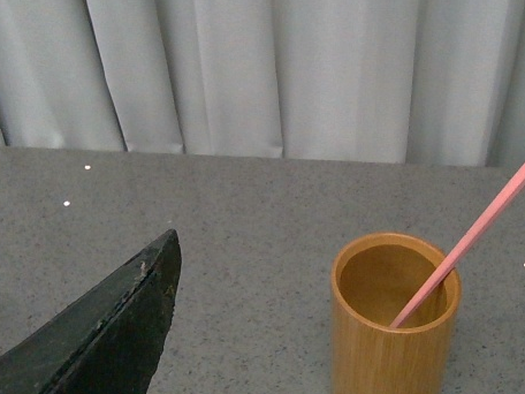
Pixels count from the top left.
> How do I reposition the tool tip sideways and up or down so it's aimed at the holder at pixel (394,331), in inches? Leave out the unit. Count right and down as positive.
+1.3, +6.2
